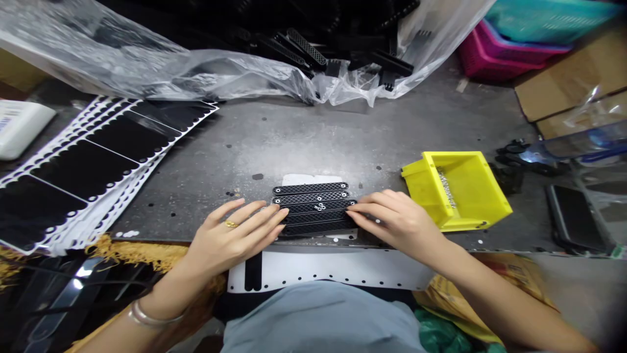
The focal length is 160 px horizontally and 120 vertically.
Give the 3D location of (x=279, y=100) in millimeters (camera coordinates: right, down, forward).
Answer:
(-68, -249, 382)

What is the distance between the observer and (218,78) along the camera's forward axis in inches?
12.24

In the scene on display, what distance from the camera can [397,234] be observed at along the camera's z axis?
18.4 centimetres

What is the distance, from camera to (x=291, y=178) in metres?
0.312

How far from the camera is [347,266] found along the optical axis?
0.329m

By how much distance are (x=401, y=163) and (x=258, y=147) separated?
0.320 m

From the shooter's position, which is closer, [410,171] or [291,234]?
[291,234]

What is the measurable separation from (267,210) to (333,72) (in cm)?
47.2

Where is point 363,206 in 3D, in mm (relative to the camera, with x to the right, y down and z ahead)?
(78, 53, 218)

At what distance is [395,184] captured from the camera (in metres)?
0.330

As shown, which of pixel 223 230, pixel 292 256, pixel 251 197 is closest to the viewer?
pixel 223 230

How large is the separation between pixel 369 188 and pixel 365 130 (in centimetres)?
18.8

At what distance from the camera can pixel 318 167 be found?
0.328 metres

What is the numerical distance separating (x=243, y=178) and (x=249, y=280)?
263 mm

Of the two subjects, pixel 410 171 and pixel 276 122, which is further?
pixel 276 122

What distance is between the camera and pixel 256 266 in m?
0.313

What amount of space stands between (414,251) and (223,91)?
0.502m

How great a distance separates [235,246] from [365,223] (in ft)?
0.565

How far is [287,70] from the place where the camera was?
0.308 meters

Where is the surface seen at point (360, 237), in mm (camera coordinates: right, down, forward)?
(98, 145, 285)

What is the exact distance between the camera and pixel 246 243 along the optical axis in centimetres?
18.7

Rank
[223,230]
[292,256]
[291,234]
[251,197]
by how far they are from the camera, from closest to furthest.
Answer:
1. [223,230]
2. [291,234]
3. [251,197]
4. [292,256]
